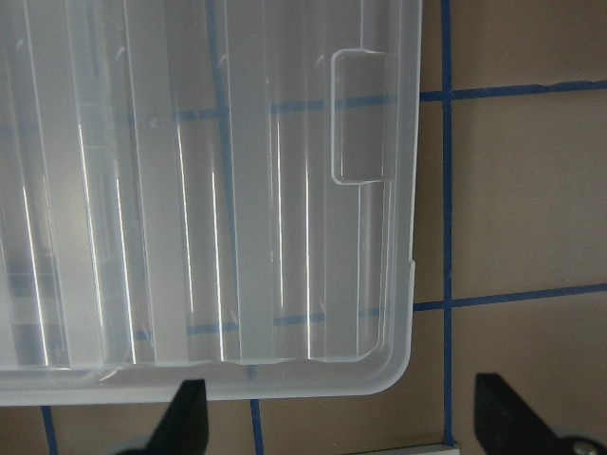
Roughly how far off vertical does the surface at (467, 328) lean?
~90 deg

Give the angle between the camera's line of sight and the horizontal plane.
~77 deg

